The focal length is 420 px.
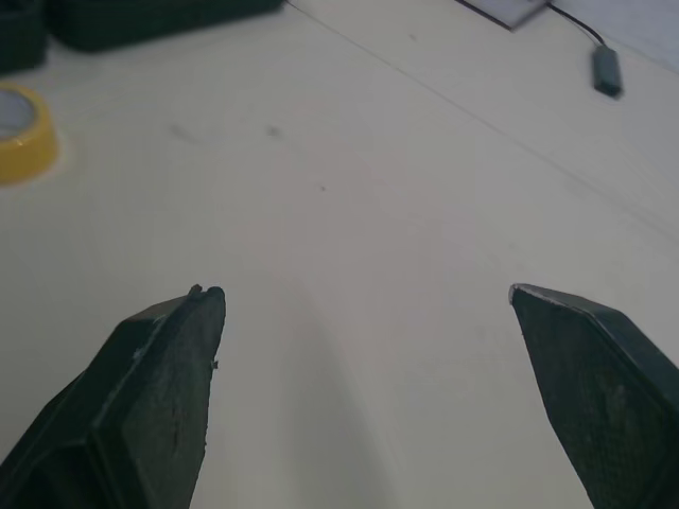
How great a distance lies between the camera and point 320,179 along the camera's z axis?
0.770ft

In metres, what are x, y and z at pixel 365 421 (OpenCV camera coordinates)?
(0.010, 0.060, 0.150)

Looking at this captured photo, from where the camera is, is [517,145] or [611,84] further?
[611,84]

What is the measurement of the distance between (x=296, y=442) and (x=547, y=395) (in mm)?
85

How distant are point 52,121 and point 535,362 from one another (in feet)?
0.756

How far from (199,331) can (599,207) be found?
308mm

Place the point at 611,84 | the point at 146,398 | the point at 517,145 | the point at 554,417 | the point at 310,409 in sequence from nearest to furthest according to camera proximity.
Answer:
the point at 146,398
the point at 554,417
the point at 310,409
the point at 517,145
the point at 611,84

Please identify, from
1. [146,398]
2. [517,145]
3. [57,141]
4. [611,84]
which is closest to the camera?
[146,398]

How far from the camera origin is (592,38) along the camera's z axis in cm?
55.1

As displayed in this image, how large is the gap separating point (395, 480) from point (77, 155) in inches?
7.97

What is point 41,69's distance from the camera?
0.238m

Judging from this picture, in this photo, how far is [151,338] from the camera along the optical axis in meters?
0.066

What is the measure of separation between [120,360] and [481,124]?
0.325m

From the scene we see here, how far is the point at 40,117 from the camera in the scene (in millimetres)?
198

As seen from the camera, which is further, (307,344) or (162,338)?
(307,344)

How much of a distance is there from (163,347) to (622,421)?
0.071 m

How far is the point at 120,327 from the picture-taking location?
68 millimetres

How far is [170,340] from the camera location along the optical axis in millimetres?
68

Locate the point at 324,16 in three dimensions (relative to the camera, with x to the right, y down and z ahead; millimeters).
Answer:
(-12, -220, 384)

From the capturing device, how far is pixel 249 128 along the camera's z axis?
9.76 inches

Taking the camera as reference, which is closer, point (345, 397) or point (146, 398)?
point (146, 398)

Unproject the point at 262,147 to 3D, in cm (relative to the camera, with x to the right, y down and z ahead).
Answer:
(-4.3, -6.1, 24.0)

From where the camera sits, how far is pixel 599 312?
71 millimetres
